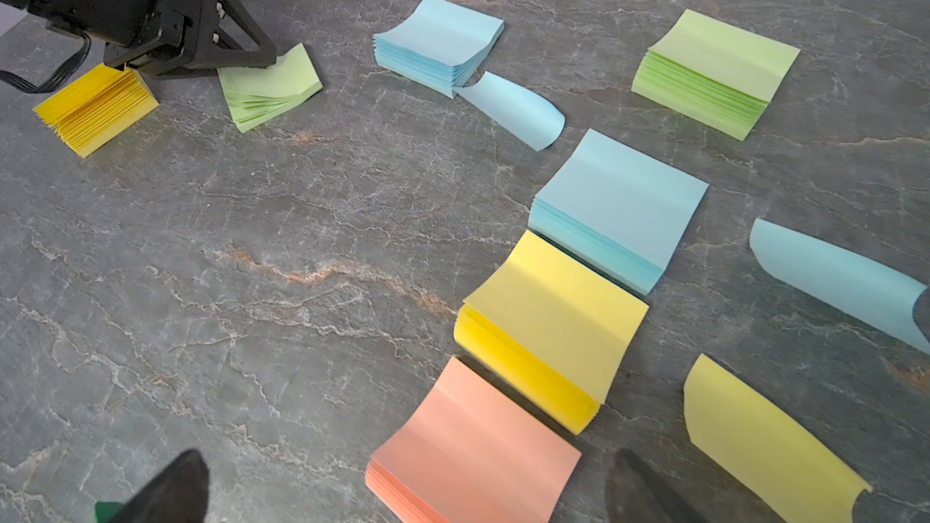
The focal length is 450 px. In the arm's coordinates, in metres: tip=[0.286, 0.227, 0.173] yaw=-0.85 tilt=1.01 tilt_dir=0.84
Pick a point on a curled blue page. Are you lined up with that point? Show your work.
Curled blue page: pixel (864, 287)
Going straight down, the gripper lands at: (453, 496)
Offset right in the image ≈ 0.216 m
Offset up in the image ≈ 0.090 m
Image right, in the arm's axes = (cos(yaw), sin(yaw)) = (cos(-0.85), sin(-0.85)) = (0.660, -0.751)
Image up, in the arm's axes = (-sin(yaw), cos(yaw)) = (0.751, 0.660)
Move = offset right · image right + offset up · image up = 0.216 · (0.660, -0.751) + 0.090 · (0.751, 0.660) = (0.210, -0.103) m
Target = tip + move = (0.286, 0.227) + (0.210, -0.103) = (0.496, 0.124) m
Distance to move = √(0.210² + (-0.103)²) = 0.234 m
Lined up (within 0.02 m)? 0.234 ≥ 0.02, so no
